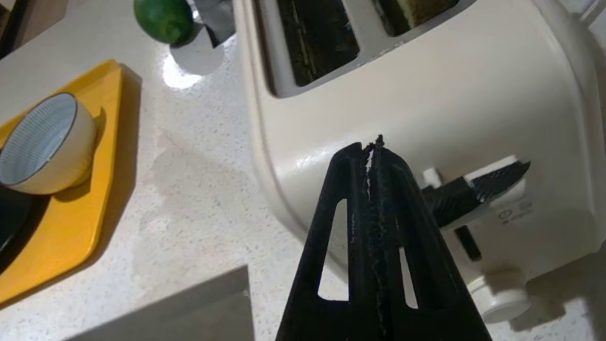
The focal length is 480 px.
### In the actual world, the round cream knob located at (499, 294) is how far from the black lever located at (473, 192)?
Approx. 8.2 cm.

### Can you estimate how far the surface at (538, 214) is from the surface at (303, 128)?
Approx. 10.5 cm.

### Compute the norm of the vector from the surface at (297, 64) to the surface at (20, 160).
Approx. 43.4 cm.

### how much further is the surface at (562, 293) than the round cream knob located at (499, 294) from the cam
Approx. 3.9 cm.

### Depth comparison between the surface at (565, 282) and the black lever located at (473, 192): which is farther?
The surface at (565, 282).

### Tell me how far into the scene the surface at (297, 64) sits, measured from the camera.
Approx. 21.6 cm.

